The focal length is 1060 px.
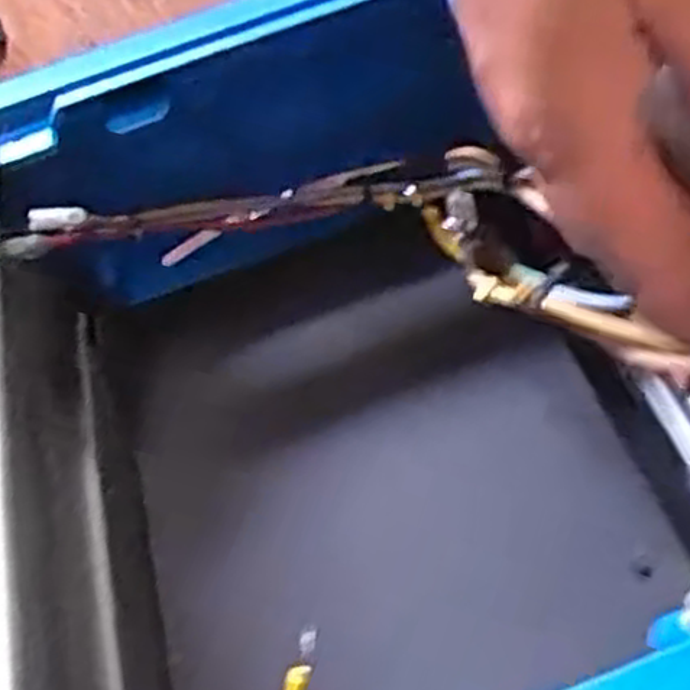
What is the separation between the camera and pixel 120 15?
0.443 metres

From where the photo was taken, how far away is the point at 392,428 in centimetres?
33.8

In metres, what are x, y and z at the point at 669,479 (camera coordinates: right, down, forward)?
(0.098, 0.039, 0.333)

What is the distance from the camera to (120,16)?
0.443 metres

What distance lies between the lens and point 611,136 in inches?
8.19

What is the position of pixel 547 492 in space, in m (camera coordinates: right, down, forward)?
(0.062, 0.044, 0.339)

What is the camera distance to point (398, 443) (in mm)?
338

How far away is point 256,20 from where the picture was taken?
0.329 meters

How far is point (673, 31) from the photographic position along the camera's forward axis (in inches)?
7.80

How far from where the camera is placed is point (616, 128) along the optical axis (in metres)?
0.207

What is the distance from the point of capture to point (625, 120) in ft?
0.680
